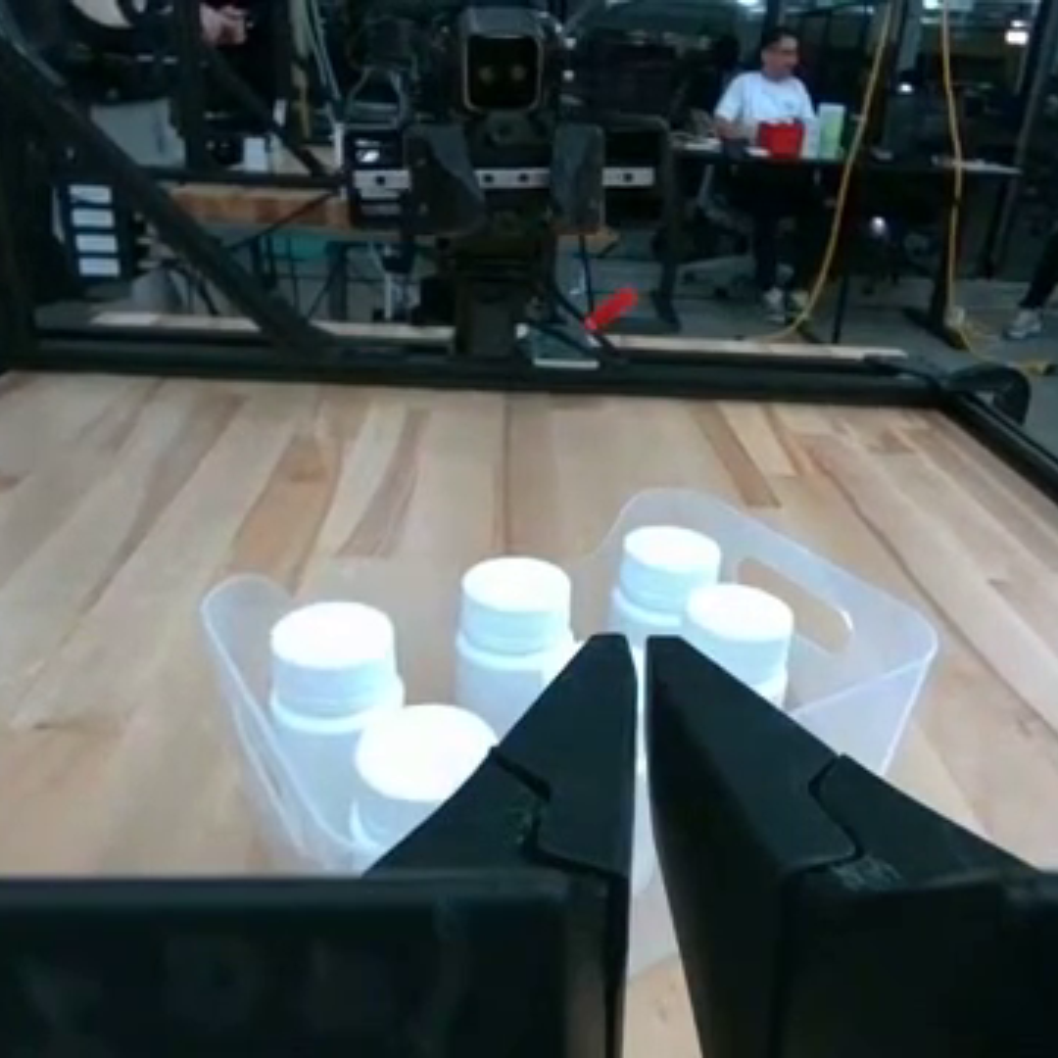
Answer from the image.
(1) Which would survive longer if the image were gradually cropped from the right: the white cap located at (x=518, y=589) or the bottle located at (x=739, y=621)?
Solution: The white cap
(2) Coming at the white cap located at (x=518, y=589) from the same side as the bottle located at (x=739, y=621): is that the right or left in the camera image?
Solution: Right
